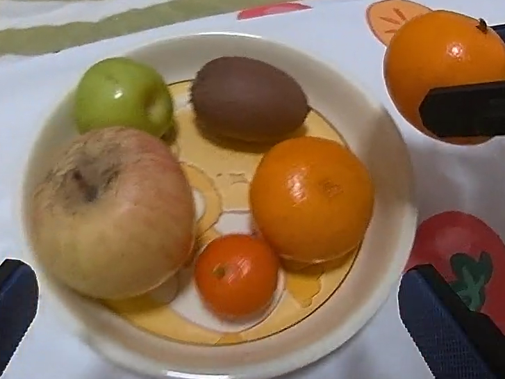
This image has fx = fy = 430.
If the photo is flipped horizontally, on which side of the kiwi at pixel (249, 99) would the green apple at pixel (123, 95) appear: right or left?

right

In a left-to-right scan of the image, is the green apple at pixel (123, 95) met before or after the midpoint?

before

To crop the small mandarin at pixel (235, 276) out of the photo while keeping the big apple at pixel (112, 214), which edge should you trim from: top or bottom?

bottom

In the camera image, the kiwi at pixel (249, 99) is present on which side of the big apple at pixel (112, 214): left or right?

right

